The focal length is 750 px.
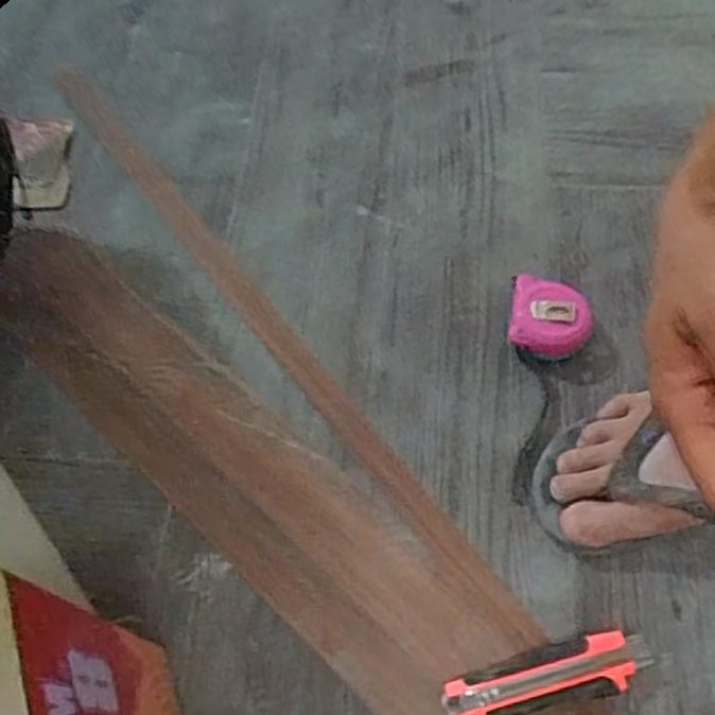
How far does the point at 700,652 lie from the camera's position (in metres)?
0.519

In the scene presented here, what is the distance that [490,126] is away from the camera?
0.778m

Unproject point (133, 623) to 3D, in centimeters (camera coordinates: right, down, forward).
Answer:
(-16.4, 19.5, 55.2)

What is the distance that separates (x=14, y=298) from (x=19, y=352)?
0.171 feet

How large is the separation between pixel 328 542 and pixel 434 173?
378 millimetres

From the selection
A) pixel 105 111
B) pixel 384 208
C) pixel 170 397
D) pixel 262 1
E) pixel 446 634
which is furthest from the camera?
pixel 262 1

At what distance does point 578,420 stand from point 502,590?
15.0cm

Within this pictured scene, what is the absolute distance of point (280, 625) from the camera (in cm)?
54.4

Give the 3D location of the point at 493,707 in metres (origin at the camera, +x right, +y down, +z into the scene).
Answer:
(0.090, 0.230, 0.496)

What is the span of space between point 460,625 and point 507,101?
1.752 ft

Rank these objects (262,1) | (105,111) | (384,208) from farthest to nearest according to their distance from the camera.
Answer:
(262,1), (105,111), (384,208)

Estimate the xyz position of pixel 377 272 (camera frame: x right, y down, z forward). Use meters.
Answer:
(0.018, -0.078, 0.690)

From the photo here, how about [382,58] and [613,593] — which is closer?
[613,593]

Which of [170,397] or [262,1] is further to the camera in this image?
[262,1]

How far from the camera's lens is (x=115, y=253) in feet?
2.352

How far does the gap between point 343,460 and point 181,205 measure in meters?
0.319

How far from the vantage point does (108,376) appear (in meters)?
0.651

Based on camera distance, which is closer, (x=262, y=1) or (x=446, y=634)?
(x=446, y=634)

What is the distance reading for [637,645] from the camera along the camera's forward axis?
20.14 inches

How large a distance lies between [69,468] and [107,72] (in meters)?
0.517

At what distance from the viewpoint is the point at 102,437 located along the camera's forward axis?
0.626 metres

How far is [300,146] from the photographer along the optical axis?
0.754 meters

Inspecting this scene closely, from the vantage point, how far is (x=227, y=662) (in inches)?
21.15
